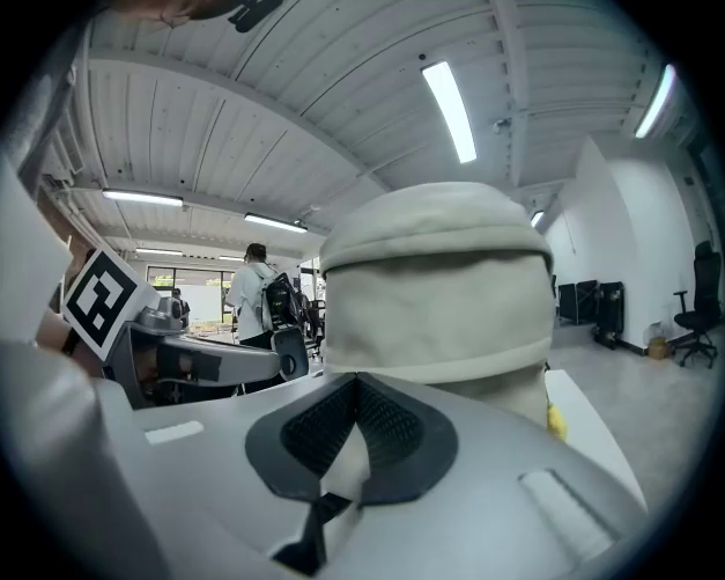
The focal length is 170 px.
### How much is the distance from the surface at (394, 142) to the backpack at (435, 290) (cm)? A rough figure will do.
about 242 centimetres

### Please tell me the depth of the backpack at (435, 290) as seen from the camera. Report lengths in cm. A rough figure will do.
about 15 centimetres

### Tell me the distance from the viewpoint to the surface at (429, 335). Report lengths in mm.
about 144 millimetres

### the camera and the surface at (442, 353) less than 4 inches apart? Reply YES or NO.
NO

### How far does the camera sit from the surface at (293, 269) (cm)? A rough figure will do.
about 456 centimetres

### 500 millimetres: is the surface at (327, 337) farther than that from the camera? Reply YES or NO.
NO

